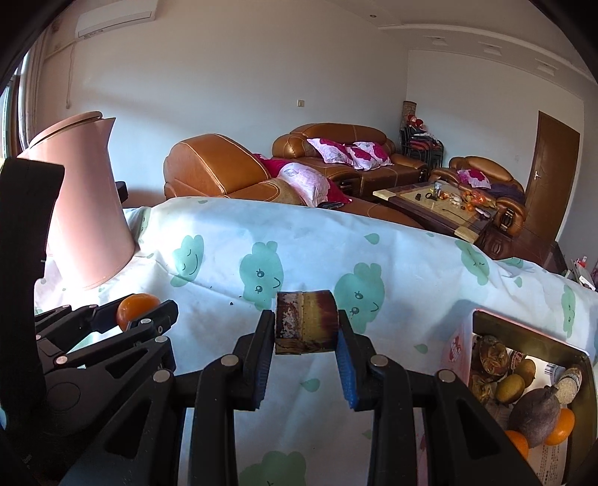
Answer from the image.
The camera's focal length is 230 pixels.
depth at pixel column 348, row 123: 2.841 meters
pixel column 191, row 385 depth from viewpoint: 0.064 meters
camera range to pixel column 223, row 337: 0.175 meters
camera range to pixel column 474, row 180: 2.398 meters
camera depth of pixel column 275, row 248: 0.210 meters
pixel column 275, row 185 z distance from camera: 1.014 meters
